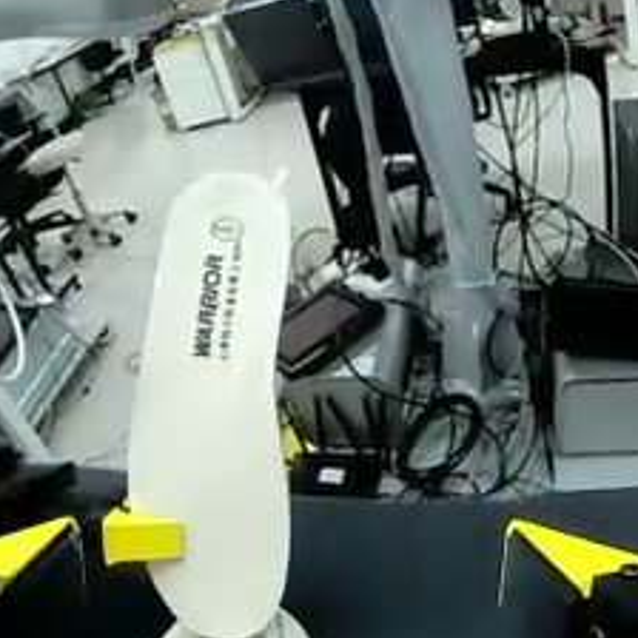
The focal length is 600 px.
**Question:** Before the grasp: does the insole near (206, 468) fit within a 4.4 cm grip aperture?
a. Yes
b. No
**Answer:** b. No

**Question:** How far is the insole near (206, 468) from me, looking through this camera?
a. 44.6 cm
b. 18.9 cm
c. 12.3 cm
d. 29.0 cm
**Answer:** d. 29.0 cm

